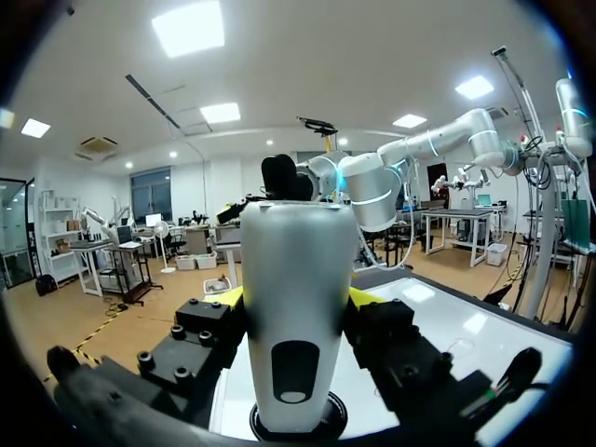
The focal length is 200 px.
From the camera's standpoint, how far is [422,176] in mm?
5257

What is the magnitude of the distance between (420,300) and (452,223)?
5.074 meters

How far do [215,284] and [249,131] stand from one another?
2847 mm

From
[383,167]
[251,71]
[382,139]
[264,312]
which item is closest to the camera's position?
[264,312]

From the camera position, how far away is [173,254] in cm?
417.6

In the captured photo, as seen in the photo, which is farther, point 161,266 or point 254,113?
point 161,266

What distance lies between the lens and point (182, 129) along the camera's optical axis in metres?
2.906

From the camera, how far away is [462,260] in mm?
2276

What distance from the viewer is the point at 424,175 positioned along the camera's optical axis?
525.7 cm

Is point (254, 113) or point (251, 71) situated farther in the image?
point (254, 113)

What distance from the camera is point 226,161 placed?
4735mm

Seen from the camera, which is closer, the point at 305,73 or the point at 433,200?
the point at 305,73

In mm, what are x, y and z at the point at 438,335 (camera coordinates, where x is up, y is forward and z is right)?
(-238, 264, 281)

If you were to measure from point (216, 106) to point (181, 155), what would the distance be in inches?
91.04

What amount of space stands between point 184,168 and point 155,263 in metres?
2.664

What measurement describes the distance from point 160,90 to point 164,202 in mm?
3917

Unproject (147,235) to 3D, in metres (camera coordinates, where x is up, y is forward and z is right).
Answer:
(-0.461, 3.971, -3.849)

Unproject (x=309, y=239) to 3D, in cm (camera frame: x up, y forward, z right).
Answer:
(-0.9, 7.6, 0.5)

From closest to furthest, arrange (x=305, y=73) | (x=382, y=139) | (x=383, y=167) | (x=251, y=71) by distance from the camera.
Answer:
(x=383, y=167) < (x=251, y=71) < (x=305, y=73) < (x=382, y=139)

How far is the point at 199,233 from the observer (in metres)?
3.621

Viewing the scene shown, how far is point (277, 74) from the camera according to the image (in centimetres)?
192.2

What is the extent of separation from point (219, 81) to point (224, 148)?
2455mm

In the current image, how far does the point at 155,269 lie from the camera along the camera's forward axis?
3164 millimetres
